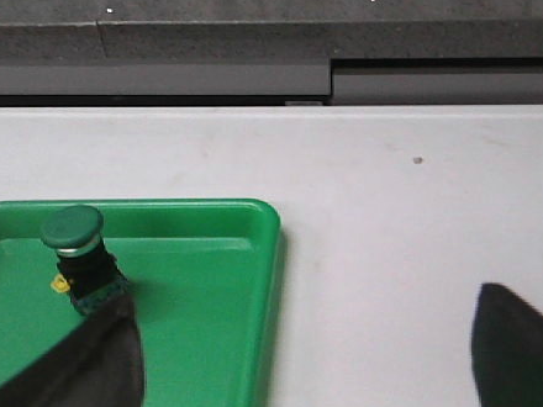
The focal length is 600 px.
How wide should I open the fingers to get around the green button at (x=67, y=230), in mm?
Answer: 37 mm.
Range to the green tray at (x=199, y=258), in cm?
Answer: 46.5 cm.
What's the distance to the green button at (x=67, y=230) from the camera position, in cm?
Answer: 38.3 cm.
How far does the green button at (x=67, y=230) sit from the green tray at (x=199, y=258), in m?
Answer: 0.111 m.
